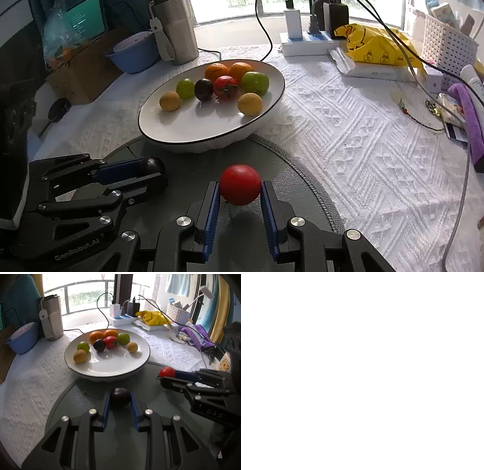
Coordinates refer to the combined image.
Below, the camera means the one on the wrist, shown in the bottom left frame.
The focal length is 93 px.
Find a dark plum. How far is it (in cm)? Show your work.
Position in the image: (120, 397)
Edges: (121, 387), (121, 407)
Size in the image = 407 − 387 = 20 px
Real size ≈ 2.6 cm
Depth = focal length × real size / size in the image = 93 × 2.6 / 20 = 12.1 cm
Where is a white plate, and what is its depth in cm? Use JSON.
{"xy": [117, 370], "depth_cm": 16.8}
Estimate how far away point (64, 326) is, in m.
1.351
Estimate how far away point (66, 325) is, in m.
1.357
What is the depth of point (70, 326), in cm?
140.1
